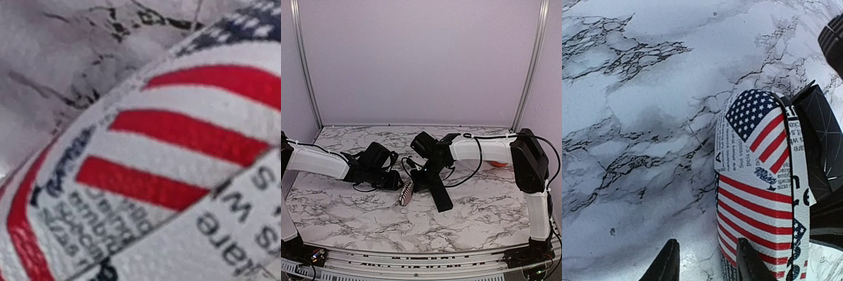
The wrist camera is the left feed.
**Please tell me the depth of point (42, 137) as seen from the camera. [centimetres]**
11.8 cm.

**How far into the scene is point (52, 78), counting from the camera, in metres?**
0.114 m.

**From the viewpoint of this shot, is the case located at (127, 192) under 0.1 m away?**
Yep.

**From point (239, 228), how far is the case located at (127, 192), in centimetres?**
1.4 cm.

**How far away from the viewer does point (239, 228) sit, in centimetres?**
4.7 cm.

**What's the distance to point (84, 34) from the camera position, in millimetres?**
109 mm.

